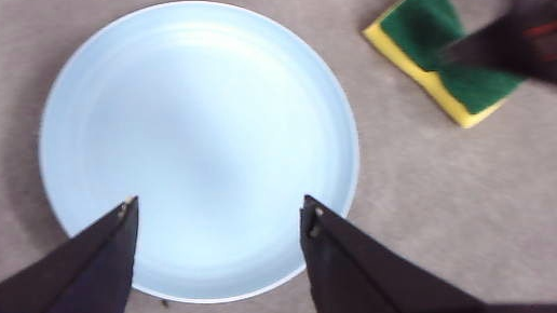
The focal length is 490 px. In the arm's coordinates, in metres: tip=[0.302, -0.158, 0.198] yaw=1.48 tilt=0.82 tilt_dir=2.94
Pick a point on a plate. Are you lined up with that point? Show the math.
Plate: pixel (195, 108)
Going straight down, the gripper lands at: (189, 286)
Offset right in the picture ~ 0.002 m
Offset up in the picture ~ 0.118 m
Picture right, in the arm's axes = (cos(yaw), sin(yaw)) = (cos(1.48), sin(1.48)) = (0.091, 0.996)
Picture up, in the arm's axes = (-sin(yaw), cos(yaw)) = (-0.996, 0.091)
Move = offset right * picture right + offset up * picture up = 0.002 * (0.091, 0.996) + 0.118 * (-0.996, 0.091) = (-0.117, 0.013) m
Goal = tip + move = (0.302, -0.158) + (-0.117, 0.013) = (0.185, -0.145) m
Distance to move = sqrt((-0.117)**2 + 0.013**2) = 0.118 m
Lined up (within 0.02 m)? 0.118 >= 0.02, so no
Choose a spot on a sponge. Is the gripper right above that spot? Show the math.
Sponge: pixel (421, 24)
Going straight down, the gripper lands at: (189, 286)
Offset right in the picture ~ 0.163 m
Offset up in the picture ~ 0.177 m
Picture right, in the arm's axes = (cos(yaw), sin(yaw)) = (cos(1.48), sin(1.48)) = (0.091, 0.996)
Picture up, in the arm's axes = (-sin(yaw), cos(yaw)) = (-0.996, 0.091)
Move = offset right * picture right + offset up * picture up = 0.163 * (0.091, 0.996) + 0.177 * (-0.996, 0.091) = (-0.161, 0.178) m
Goal = tip + move = (0.302, -0.158) + (-0.161, 0.178) = (0.141, 0.020) m
Distance to move = sqrt((-0.161)**2 + 0.178**2) = 0.240 m
Lined up (within 0.02 m)? 0.240 >= 0.02, so no
